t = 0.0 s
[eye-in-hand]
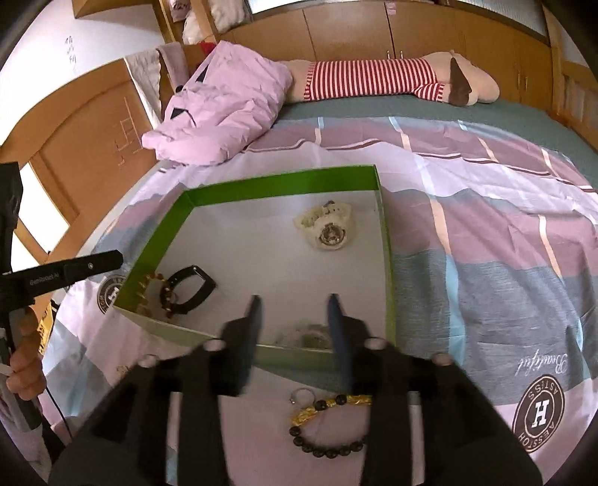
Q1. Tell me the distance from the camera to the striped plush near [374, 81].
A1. 65.9 centimetres

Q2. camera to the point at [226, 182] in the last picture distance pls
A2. 28.7 centimetres

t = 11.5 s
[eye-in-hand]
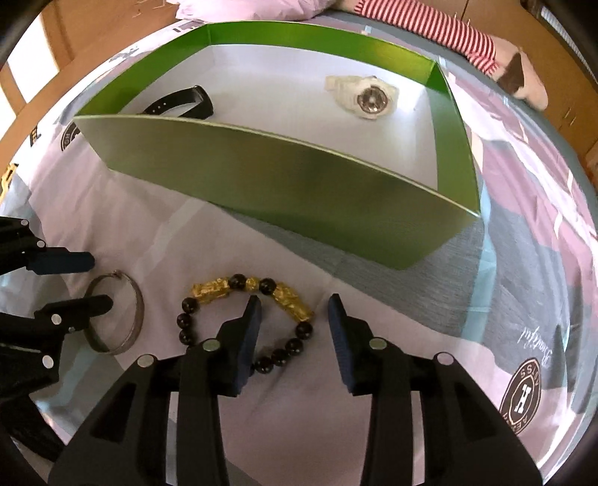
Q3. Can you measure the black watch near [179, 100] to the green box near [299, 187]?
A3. 18.6 centimetres

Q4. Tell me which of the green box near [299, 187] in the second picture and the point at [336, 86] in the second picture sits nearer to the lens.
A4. The green box near [299, 187] in the second picture

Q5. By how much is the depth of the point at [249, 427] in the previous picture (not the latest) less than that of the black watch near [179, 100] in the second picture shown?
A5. 3.0 centimetres

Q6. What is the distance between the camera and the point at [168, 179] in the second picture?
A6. 13.3 centimetres

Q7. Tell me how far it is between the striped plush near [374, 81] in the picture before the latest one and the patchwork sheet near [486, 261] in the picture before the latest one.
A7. 78.5 centimetres

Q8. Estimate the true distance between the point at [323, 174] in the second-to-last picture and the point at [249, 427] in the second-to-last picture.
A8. 27.0 centimetres

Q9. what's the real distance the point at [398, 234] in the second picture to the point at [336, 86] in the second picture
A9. 17.1 centimetres

